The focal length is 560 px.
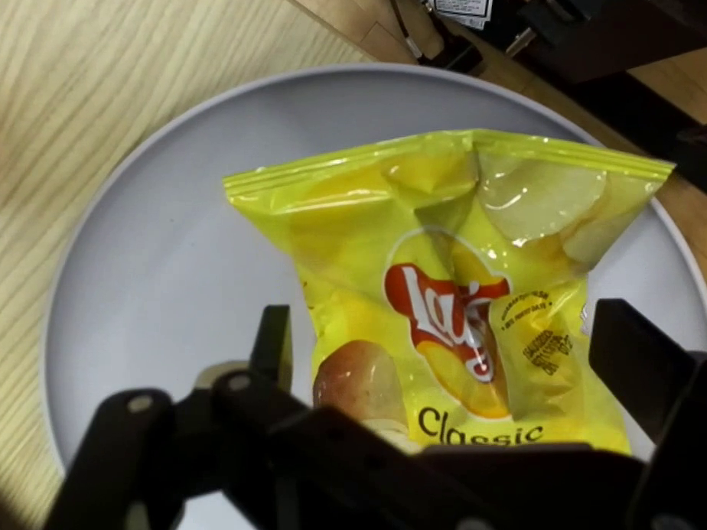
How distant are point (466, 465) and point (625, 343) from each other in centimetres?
7.3

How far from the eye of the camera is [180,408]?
0.371 feet

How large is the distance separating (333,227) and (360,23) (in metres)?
0.861

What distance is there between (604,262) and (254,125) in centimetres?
14.2

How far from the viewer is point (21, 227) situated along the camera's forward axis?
9.08 inches

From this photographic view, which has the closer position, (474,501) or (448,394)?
(474,501)

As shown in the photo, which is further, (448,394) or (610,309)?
(448,394)

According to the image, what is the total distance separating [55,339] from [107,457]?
15.7 centimetres

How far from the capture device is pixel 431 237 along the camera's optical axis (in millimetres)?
172

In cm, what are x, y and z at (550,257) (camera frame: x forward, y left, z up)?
(17.3, -6.0, 0.2)

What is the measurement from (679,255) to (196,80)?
19.2 centimetres

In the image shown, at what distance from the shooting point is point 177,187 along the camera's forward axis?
216 mm

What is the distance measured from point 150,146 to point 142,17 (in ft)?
0.165

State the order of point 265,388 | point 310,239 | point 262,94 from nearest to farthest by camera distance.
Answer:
point 265,388 < point 310,239 < point 262,94

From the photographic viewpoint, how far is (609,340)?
0.154 m

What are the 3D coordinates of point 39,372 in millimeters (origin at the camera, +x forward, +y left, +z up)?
(225, 128, -44)

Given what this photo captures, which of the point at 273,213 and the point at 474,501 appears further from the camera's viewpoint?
the point at 273,213

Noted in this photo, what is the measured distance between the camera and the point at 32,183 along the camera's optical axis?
227 mm

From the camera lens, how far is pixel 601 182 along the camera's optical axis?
0.533 ft

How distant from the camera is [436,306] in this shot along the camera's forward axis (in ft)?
0.581

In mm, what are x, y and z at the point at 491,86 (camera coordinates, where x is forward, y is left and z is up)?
(199, -48, 63)

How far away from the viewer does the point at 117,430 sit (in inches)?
3.88

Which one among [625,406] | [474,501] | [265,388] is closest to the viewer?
[474,501]
